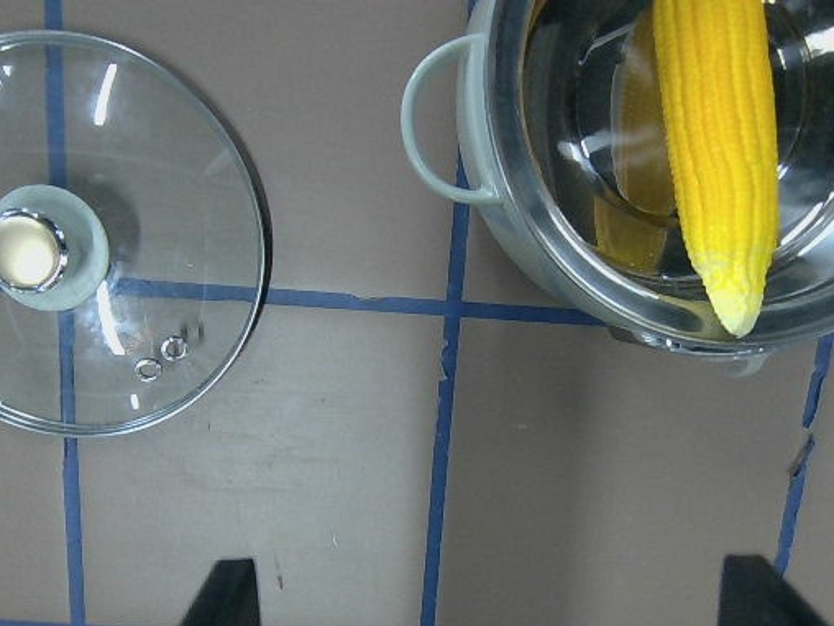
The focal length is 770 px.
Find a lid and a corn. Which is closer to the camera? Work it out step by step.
Lid: at (76, 230), depth ≈ 42.1 cm
Corn: at (713, 132), depth ≈ 34.6 cm
Compare the depths: 34.6 < 42.1
Closer to the camera: corn
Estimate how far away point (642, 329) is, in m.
0.347
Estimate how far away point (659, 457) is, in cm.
50.0
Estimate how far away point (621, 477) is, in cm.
50.3
